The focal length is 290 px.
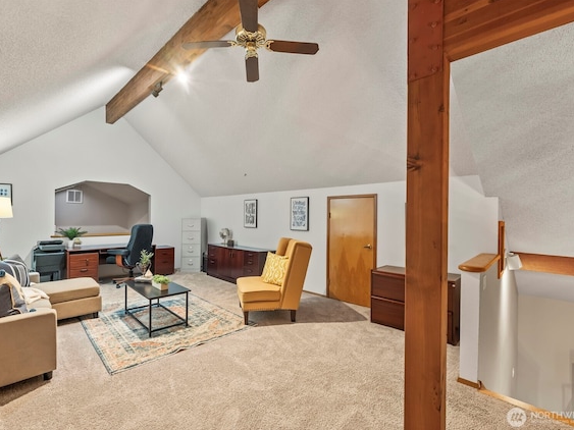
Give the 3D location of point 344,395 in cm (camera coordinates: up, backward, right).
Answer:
(-135, -221, 42)

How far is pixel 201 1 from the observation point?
8.41 ft

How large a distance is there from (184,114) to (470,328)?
15.3 feet

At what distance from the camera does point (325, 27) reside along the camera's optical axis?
2499 millimetres

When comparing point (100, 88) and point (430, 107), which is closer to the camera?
point (430, 107)

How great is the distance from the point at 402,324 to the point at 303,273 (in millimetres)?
1281

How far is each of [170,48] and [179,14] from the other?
1.88 feet

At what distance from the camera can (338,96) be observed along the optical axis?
3074 mm

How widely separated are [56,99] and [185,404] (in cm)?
337

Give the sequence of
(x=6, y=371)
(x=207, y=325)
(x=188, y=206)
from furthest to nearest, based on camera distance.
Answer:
1. (x=188, y=206)
2. (x=207, y=325)
3. (x=6, y=371)

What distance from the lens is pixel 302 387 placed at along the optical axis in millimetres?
2291

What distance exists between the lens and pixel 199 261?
6813 mm

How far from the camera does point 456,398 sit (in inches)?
89.2

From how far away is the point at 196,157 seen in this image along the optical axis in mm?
5726

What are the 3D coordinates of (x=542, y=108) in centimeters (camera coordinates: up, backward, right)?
(78, -222, 186)

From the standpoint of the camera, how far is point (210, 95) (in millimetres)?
3968

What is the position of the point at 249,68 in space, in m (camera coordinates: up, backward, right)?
(1.13, -2.24, -0.30)

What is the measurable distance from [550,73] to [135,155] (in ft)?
21.5

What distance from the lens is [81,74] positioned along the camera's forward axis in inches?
108

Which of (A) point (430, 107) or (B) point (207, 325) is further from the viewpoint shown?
(B) point (207, 325)

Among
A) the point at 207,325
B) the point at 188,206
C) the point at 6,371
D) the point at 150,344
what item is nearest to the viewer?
the point at 6,371

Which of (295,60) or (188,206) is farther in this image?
(188,206)

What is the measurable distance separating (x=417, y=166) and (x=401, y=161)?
7.86ft
